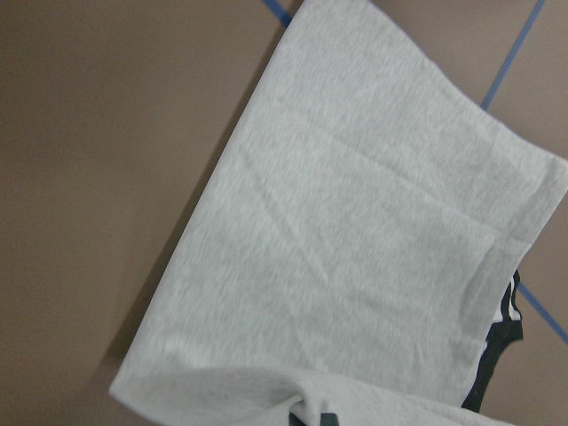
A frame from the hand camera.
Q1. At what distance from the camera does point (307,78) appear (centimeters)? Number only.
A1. 33.6

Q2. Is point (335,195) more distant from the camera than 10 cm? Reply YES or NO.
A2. YES

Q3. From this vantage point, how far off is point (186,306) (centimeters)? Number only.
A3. 29.3

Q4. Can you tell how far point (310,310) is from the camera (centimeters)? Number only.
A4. 34.1

